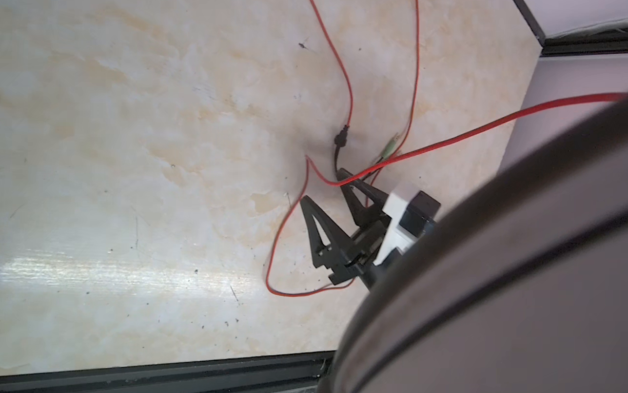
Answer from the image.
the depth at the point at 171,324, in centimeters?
The camera is separated from the point at 171,324 by 42.1 centimeters.
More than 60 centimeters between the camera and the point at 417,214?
no
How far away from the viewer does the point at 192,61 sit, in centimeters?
In camera coordinates, the point at 192,61 has a depth of 36.6 centimeters.
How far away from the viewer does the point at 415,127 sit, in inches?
From the viewpoint of this photo, the point at 415,127 is 22.2 inches away.
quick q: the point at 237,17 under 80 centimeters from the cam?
yes
